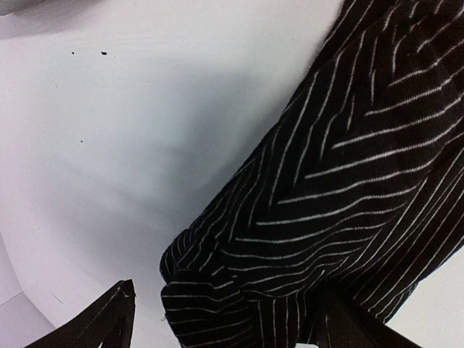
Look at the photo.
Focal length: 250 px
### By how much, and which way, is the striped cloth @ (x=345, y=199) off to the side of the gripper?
3.1 centimeters right.

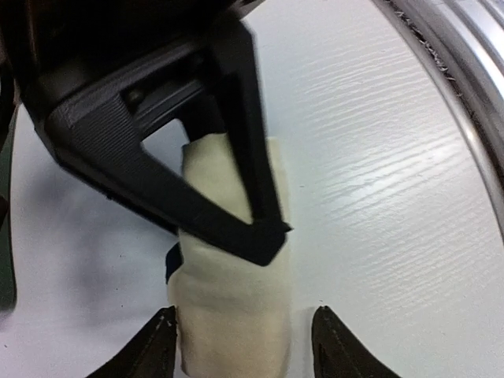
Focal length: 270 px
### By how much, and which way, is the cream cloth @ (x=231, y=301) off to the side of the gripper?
0.4 centimeters left.

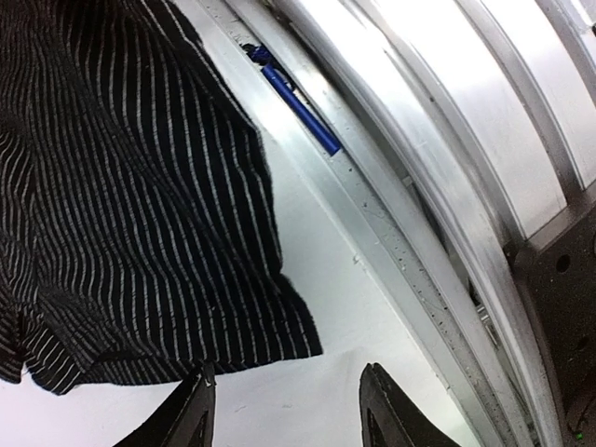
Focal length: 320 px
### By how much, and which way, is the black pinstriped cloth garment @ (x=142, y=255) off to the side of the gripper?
5.7 centimeters left.

